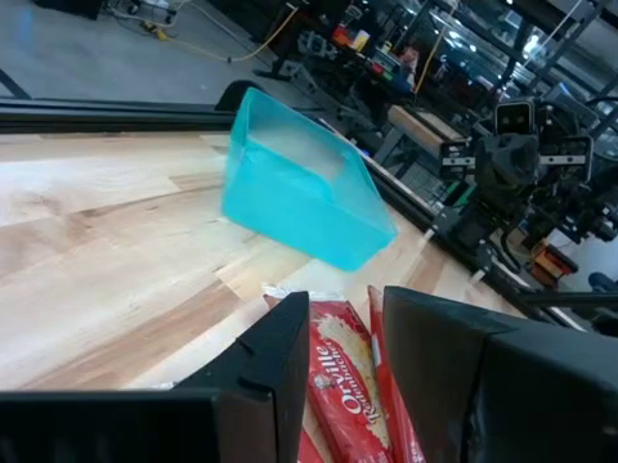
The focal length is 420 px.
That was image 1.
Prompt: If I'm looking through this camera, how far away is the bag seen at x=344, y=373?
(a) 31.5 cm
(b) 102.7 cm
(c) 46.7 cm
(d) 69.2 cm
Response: (a)

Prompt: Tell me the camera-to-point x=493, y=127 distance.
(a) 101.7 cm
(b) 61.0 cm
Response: (b)

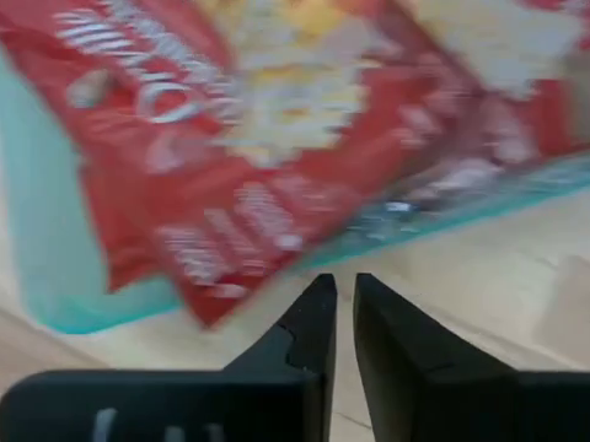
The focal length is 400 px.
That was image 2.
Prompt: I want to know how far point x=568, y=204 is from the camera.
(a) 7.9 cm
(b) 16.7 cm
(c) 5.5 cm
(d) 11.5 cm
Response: (b)

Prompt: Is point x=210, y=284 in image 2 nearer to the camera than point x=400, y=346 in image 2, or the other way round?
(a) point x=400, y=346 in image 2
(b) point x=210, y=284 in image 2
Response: (a)

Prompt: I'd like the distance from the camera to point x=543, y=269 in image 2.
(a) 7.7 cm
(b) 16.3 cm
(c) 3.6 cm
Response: (b)

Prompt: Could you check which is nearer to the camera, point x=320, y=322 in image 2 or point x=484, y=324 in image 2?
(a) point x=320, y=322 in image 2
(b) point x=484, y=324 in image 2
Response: (a)

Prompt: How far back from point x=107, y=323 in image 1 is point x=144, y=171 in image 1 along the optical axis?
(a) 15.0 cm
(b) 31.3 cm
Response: (a)

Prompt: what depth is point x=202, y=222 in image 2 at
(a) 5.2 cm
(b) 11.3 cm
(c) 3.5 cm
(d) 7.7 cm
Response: (b)

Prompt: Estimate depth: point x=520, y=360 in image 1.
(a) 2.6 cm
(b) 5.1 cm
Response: (b)

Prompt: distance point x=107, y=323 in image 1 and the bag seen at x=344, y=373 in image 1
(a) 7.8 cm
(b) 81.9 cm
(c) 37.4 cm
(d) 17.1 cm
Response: (d)

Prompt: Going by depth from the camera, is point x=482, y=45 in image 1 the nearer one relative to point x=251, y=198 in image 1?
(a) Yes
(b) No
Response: (b)

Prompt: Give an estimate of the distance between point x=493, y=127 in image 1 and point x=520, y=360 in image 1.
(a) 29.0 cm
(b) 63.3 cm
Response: (b)

